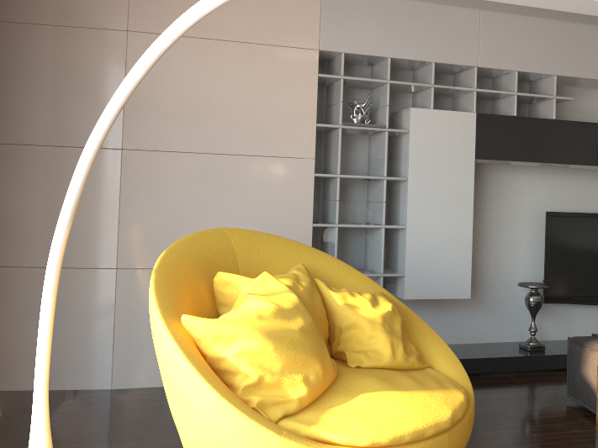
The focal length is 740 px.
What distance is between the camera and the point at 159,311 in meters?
2.57

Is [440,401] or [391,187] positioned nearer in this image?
[440,401]

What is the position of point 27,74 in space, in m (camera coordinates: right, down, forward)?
(-1.54, -0.86, 4.40)

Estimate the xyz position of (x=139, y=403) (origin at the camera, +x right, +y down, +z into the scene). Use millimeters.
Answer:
(-858, 969, 4228)

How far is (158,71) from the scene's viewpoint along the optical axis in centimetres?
448

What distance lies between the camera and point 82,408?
13.5 ft

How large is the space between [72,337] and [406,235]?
212 centimetres

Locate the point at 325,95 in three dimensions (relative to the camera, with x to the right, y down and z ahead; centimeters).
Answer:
(18, -89, 509)

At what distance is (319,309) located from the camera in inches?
124

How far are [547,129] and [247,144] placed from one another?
2.14m

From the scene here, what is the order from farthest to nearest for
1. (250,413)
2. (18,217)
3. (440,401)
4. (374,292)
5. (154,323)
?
(18,217)
(374,292)
(440,401)
(154,323)
(250,413)

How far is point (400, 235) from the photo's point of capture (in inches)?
196

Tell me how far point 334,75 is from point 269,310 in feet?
7.86

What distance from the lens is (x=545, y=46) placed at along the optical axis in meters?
5.07

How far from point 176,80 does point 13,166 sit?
103 centimetres

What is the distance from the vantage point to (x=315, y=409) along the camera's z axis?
103 inches

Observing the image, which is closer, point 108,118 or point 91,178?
point 108,118

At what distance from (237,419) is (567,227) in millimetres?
3877

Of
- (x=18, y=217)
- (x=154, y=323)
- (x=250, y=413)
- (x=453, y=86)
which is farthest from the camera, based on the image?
(x=453, y=86)

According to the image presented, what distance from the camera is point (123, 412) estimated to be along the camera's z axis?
160 inches

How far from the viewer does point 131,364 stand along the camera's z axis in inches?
178

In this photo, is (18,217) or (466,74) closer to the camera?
(18,217)

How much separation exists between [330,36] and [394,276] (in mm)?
1615
